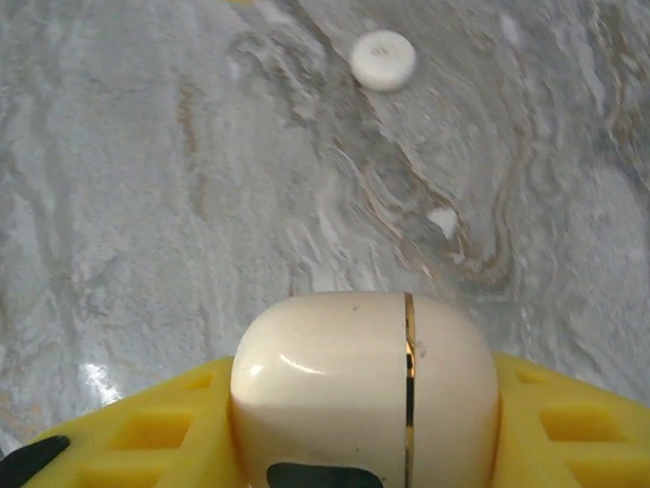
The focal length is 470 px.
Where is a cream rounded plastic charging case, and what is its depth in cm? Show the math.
Position in the image: (363, 392)
Endpoints: (231, 394), (498, 394)
Size in pixels = 498 - 231 = 267 px
Real size: about 4.1 cm
Depth = focal length * real size / size in pixels = 470 * 4.1 / 267 = 7.2 cm
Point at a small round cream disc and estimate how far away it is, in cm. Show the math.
Position in the image: (383, 53)
Endpoints: (351, 61), (415, 61)
Size in pixels = 415 - 351 = 64 px
Real size: about 4.8 cm
Depth = focal length * real size / size in pixels = 470 * 4.8 / 64 = 35.2 cm
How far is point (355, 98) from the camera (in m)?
0.359
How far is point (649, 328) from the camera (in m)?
0.290
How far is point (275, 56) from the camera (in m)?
0.376
